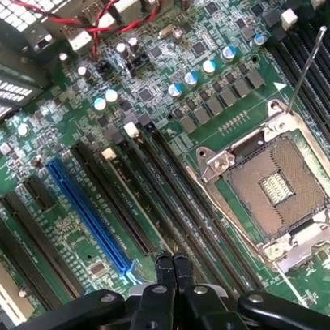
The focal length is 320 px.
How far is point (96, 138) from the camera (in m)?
0.22
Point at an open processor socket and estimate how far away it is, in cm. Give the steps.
Pixel: (280, 186)
Opposite edges: (229, 219), (327, 156)
Size in pixels = √((327 - 229)² + (219 - 156)²) = 117 px
Physical size ≈ 7.7 cm
Distance from the camera = focal length × physical size / size in pixels = 320 × 7.7 / 117 = 21.1 cm
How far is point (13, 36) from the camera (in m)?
0.18
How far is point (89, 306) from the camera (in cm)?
9.5
